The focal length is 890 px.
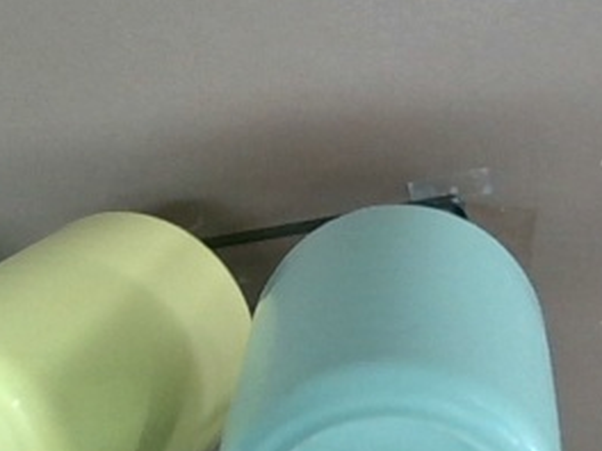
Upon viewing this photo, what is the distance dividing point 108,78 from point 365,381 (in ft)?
0.72

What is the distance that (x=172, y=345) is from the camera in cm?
21.3

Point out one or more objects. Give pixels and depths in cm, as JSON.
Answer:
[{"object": "yellow cup", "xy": [30, 392], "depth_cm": 17.3}, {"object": "mint cup", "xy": [395, 449], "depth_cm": 13.2}]

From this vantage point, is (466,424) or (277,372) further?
(277,372)

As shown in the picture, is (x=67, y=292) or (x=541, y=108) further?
(x=541, y=108)

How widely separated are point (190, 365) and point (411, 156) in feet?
0.44

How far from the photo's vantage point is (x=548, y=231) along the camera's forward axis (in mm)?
320

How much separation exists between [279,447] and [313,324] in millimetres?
29

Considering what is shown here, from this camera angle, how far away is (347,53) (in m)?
0.31

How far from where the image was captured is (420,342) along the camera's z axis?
0.14 m

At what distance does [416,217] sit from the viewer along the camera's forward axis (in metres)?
0.20

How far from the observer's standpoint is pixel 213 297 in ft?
0.76

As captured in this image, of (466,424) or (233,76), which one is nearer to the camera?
(466,424)

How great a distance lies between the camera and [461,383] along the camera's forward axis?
13.4 centimetres

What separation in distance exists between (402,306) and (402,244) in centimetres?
2.8

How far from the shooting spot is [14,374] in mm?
173

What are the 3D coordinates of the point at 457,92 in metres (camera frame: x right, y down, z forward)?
(0.056, -0.048, 0.312)

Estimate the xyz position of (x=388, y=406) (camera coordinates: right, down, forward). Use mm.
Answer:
(13, 27, 131)
